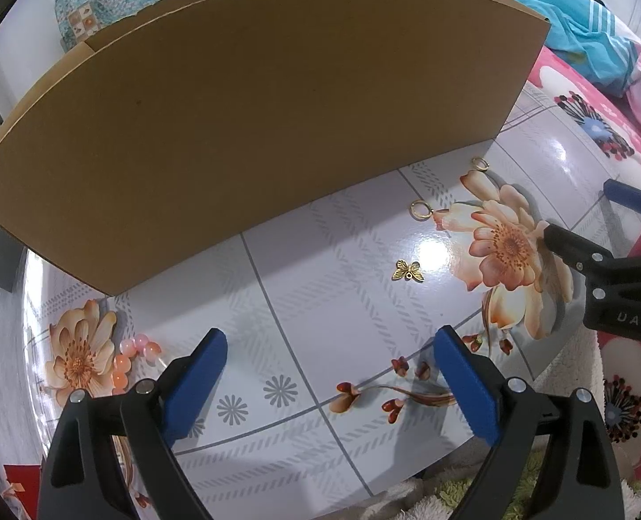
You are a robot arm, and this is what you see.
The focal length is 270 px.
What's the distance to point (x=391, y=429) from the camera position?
98 millimetres
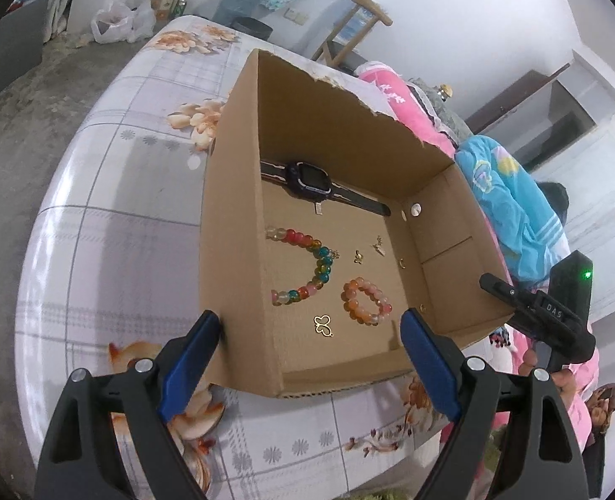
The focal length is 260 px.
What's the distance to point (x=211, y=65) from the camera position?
292 millimetres
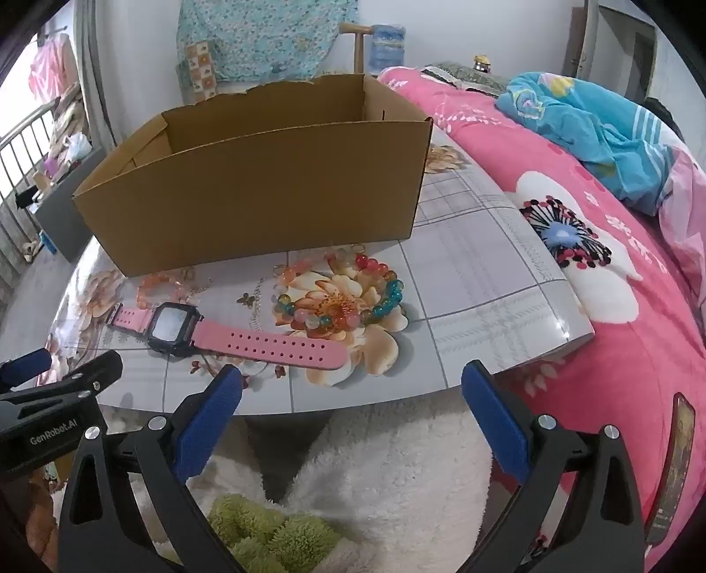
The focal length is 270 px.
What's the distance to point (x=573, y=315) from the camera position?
162 millimetres
